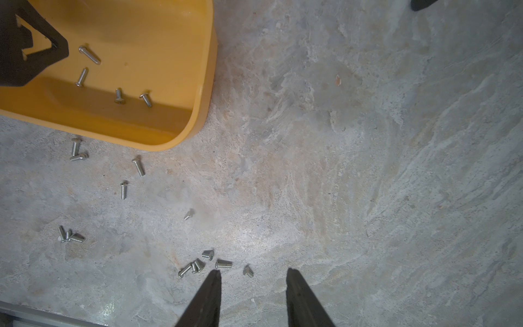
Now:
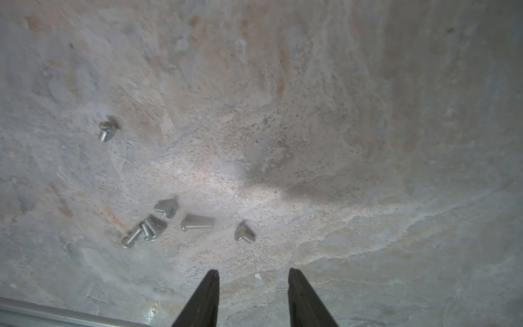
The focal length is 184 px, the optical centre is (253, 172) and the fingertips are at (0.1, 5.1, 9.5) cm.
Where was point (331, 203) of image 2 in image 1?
[292, 257]
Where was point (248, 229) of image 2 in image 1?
[250, 269]
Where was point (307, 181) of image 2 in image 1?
[280, 245]
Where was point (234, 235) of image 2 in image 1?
[242, 272]
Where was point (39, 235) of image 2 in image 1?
[122, 268]
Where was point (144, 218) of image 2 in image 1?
[194, 260]
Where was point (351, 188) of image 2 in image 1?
[300, 250]
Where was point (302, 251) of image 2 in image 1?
[278, 284]
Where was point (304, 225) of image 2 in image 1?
[279, 268]
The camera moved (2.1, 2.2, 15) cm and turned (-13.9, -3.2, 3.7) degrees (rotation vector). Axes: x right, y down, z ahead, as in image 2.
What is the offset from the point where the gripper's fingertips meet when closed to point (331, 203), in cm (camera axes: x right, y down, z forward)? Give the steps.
In image 1: (292, 257)
Lens distortion: small
With the camera's turn undone = (292, 257) rotated by (13.9, 3.2, -3.7) degrees = (303, 205)
Parallax in x = 303 - 331 = -28 px
Pixels from centre = 303 - 253 = 50 px
Depth = (focal length * move right - pixels from centre * move ahead) / parallax = (184 * 2.1 - 50 * 15) / (-28) = (386.4 - 750) / (-28) = -363.6 / (-28) = 13.0 cm
Right of the camera: about 5.6 cm
Down from the camera: about 2.0 cm
Offset = (right, down, depth) - fingertips = (5.6, 2.0, 13.0) - (0.1, 5.1, 9.5) = (5.5, -3.1, 3.5) cm
If I closed now, would that point be between the fingertips? no
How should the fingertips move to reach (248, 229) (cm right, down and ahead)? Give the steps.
In image 1: (250, 269)
Lens distortion: small, but non-square pixels can throw off triangulation
Depth by eye: about 14.4 cm
Right of the camera: about -0.4 cm
Down from the camera: about 4.2 cm
Offset = (right, down, depth) - fingertips = (-0.4, 4.2, 14.4) - (0.1, 5.1, 9.5) = (-0.5, -0.9, 4.9) cm
If I closed now, would that point be between the fingertips? no
